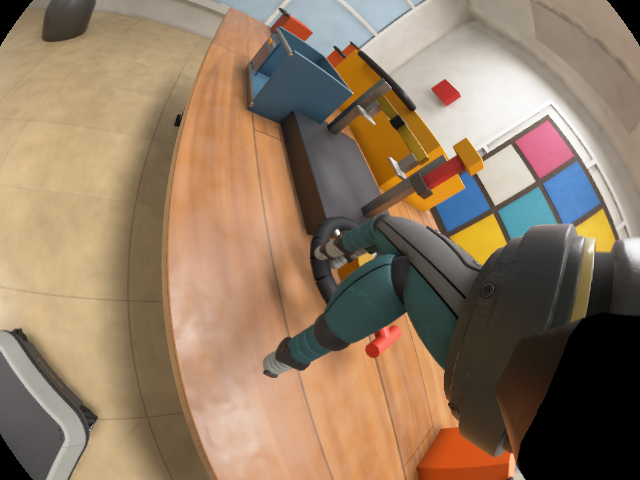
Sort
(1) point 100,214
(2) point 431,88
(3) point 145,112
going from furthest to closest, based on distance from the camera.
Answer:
(2) point 431,88 → (3) point 145,112 → (1) point 100,214

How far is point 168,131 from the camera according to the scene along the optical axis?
104.3 centimetres

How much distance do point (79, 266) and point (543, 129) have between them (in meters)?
3.724

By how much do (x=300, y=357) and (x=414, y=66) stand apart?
420.6 centimetres

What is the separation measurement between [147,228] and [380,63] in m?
3.929

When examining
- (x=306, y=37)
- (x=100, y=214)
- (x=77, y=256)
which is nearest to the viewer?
(x=77, y=256)

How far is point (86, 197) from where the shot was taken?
59.5 cm

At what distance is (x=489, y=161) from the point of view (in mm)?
1902

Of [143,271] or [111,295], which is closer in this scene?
[111,295]

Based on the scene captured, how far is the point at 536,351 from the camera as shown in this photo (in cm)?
1.3

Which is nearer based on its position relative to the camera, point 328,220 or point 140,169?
point 328,220

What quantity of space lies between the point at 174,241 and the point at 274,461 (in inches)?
8.48

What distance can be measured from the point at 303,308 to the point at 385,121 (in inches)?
22.46

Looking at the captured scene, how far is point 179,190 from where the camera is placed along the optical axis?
0.189 m

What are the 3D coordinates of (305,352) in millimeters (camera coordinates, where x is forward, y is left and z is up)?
(93, 7, -51)

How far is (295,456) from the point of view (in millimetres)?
140

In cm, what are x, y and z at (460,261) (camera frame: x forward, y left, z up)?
(6.1, -4.4, -0.7)

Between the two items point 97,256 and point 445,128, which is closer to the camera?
point 97,256

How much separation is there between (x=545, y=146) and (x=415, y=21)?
2.621 metres

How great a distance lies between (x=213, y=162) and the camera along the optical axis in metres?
0.234

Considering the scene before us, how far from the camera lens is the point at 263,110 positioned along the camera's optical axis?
1.100 ft

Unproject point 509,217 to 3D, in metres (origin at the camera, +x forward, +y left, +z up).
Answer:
(1.744, -1.956, 0.232)

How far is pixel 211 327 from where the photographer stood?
16.0 cm
